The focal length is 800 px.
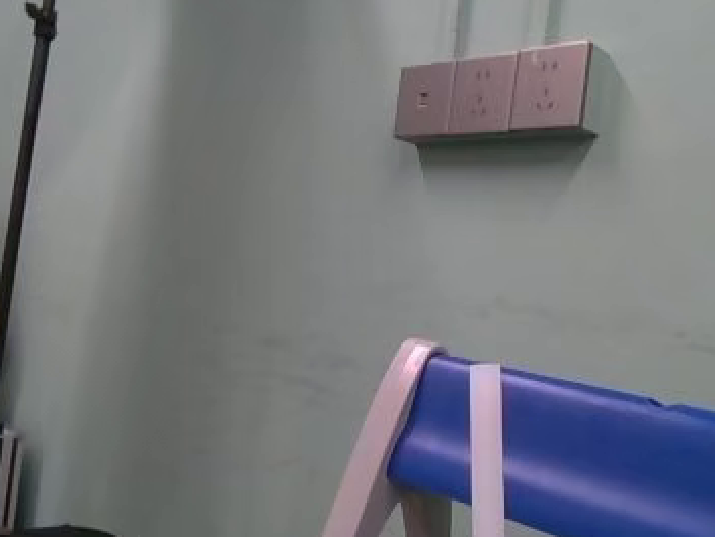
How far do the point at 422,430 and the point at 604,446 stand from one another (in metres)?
0.099

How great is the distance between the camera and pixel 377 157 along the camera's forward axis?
1.036m

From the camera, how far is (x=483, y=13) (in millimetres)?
929

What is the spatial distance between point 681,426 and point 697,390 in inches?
16.30

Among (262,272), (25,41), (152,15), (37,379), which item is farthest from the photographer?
(25,41)

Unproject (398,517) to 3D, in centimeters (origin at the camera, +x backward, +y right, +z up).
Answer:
(-92.5, 4.8, -29.3)

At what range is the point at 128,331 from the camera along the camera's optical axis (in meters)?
1.473

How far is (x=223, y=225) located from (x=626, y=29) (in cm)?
71.1

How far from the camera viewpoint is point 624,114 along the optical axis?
0.774m

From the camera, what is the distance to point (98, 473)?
59.48 inches

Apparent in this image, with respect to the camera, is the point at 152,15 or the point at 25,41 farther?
the point at 25,41

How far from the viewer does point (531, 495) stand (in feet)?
1.128

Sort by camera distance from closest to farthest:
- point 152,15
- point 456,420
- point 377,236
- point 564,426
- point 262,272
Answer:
point 564,426, point 456,420, point 377,236, point 262,272, point 152,15

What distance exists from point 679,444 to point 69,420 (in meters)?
1.499

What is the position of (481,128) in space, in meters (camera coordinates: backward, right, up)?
(-0.859, 0.134, 0.150)

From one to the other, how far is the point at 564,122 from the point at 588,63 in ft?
0.201

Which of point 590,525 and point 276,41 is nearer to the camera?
point 590,525

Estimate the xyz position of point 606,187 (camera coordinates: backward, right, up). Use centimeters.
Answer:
(-78.0, 24.9, 8.1)

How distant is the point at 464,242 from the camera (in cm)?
91.0

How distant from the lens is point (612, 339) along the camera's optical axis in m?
0.755

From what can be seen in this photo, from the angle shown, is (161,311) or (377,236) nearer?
(377,236)

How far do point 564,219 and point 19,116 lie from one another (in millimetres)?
1597

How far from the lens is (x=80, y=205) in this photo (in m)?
1.677
